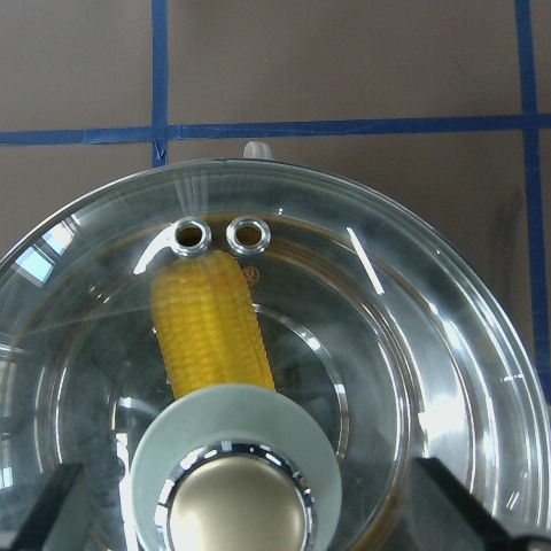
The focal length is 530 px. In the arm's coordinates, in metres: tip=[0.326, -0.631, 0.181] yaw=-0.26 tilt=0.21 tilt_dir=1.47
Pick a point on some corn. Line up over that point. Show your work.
Corn: at (209, 338)
Spot straight below the gripper: (243, 471)
Error right in the image ≈ -0.012 m
Error up in the image ≈ 0.039 m
Image right, in the arm's axes = (cos(yaw), sin(yaw)) = (cos(-0.26), sin(-0.26)) = (0.966, -0.257)
Image up, in the arm's axes = (-sin(yaw), cos(yaw)) = (0.257, 0.966)
Move = error right · image right + error up · image up = -0.012 · (0.966, -0.257) + 0.039 · (0.257, 0.966) = (-0.002, 0.041) m
Goal = tip + move = (0.326, -0.631) + (-0.002, 0.041) = (0.324, -0.590) m
Length of the move = √((-0.002)² + 0.041²) = 0.041 m
Lined up before the move (within 0.02 m)? 0.041 ≥ 0.02, so no
